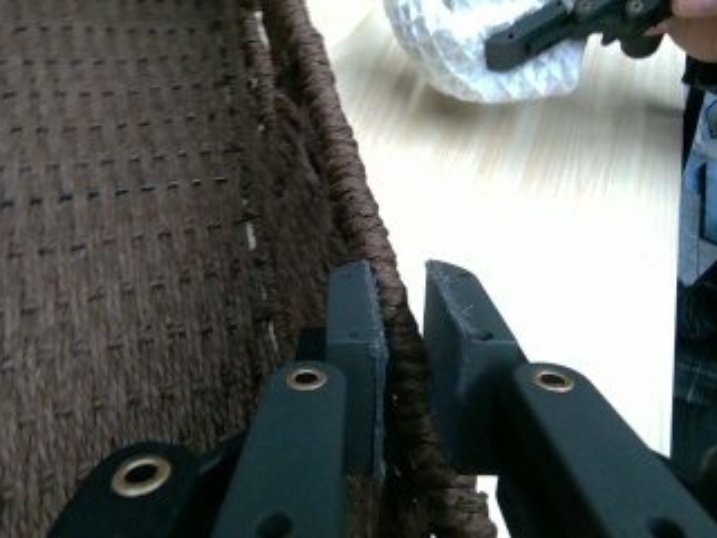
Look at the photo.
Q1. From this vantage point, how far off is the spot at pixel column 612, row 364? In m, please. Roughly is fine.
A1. 0.25

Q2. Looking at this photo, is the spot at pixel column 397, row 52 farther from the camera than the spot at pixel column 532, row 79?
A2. yes

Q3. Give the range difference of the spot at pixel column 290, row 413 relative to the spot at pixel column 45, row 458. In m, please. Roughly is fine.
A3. -0.11

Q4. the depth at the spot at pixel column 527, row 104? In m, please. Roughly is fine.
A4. 0.34

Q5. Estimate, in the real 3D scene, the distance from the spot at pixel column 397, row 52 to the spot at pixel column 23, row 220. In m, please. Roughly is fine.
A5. 0.25

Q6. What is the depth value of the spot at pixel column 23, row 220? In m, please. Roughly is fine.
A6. 0.22

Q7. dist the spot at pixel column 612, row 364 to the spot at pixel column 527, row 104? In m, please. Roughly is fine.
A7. 0.19

